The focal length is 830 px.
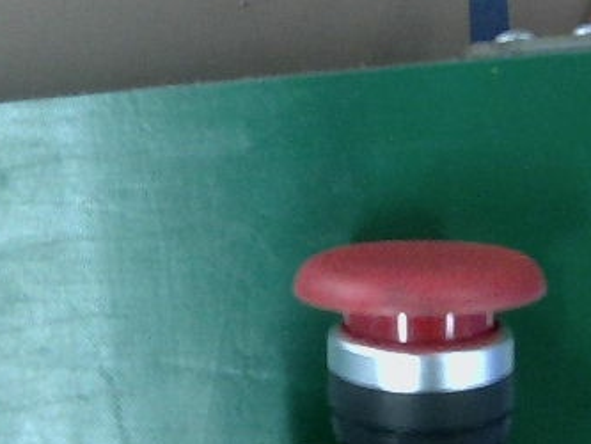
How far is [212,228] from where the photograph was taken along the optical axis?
156mm

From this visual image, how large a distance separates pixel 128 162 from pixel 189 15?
0.082 metres

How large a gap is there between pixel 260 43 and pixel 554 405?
0.124 metres

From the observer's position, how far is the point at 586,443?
152mm

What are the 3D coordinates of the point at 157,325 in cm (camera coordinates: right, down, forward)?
(-2.6, 2.0, 15.9)

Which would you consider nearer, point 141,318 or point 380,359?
point 380,359

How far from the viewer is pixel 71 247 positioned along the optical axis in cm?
15.9

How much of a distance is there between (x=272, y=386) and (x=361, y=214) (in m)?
0.037

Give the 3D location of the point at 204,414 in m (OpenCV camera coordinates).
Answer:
(-0.017, 0.037, 0.159)

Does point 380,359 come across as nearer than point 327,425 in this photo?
Yes

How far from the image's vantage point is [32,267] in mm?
160

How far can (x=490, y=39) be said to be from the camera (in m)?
0.217

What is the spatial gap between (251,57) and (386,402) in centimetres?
12.0

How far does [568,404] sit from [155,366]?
0.258ft

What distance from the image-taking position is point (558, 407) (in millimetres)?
152

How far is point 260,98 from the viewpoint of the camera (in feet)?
0.502

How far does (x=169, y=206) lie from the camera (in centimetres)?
15.7

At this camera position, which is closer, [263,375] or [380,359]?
[380,359]

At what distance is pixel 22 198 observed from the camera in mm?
159

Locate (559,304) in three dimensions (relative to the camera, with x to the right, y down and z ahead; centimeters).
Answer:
(4.9, 1.5, 15.1)

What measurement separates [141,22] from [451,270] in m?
0.130
